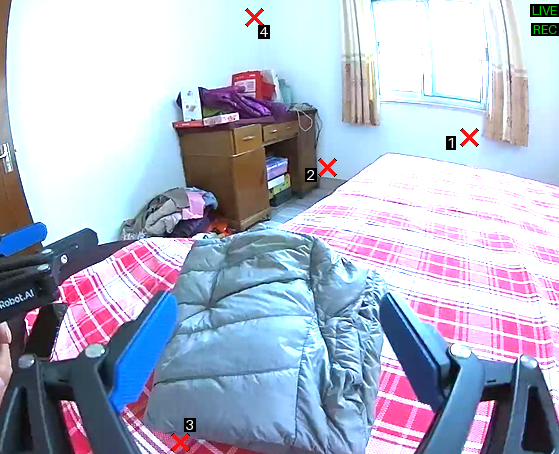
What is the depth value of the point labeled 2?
8.5 ft

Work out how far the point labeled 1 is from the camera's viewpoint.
5.7 ft

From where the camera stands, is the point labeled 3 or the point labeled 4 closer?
the point labeled 3

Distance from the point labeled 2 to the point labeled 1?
4.5 ft

